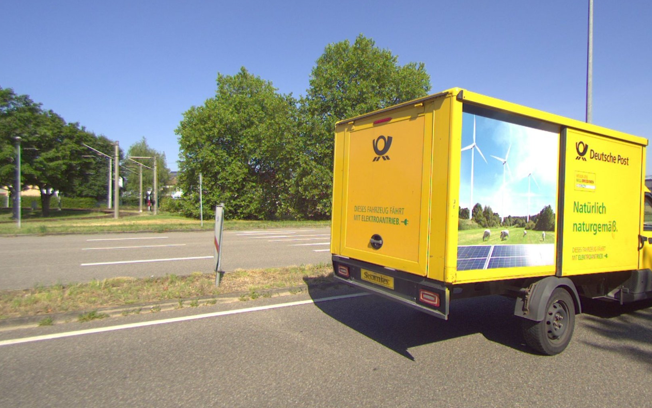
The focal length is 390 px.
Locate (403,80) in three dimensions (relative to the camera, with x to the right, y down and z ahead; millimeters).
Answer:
(542, -826, 2738)

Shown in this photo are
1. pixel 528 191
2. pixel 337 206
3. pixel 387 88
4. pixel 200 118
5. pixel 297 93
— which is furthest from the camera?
pixel 200 118

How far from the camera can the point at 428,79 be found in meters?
2.85

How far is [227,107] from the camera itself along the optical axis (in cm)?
4376

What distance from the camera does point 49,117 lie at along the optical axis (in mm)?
43856

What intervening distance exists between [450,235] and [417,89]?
112 centimetres

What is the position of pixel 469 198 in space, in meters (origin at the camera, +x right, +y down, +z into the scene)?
(1.16, -0.04, 3.21)

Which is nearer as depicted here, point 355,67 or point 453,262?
point 355,67

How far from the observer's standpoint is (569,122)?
3.83 metres

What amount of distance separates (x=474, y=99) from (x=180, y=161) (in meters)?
46.7

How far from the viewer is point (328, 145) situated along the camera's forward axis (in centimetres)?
257

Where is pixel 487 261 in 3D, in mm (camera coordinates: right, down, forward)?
(1357, 462, 3313)

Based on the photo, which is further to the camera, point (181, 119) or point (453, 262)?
point (181, 119)

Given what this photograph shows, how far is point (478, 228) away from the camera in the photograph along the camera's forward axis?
3246 millimetres

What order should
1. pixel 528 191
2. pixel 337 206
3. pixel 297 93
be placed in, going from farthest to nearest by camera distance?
pixel 528 191 → pixel 297 93 → pixel 337 206

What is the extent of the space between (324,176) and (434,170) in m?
0.93

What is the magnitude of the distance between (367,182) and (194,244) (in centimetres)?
1126

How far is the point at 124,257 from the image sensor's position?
31.4 ft

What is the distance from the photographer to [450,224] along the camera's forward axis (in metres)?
3.12

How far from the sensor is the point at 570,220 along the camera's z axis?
393 centimetres

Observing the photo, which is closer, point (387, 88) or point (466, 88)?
point (387, 88)

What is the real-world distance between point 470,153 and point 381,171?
0.95 metres

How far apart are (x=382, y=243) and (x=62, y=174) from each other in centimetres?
5176
